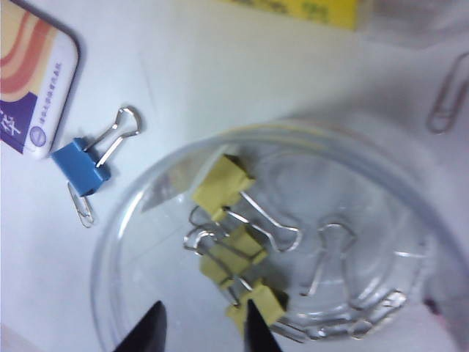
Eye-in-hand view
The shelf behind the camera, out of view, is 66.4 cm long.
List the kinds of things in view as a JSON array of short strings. ["clear round container", "binder clips", "paper clips", "card with rounded corners", "yellow object with dark lettering", "gripper fingers"]
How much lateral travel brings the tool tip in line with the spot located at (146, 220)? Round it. From here, 4 centimeters left.
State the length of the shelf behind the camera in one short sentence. The shelf is 66.4 cm long.
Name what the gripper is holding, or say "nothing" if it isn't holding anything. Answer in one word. Nothing
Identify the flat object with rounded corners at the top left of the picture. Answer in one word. Card
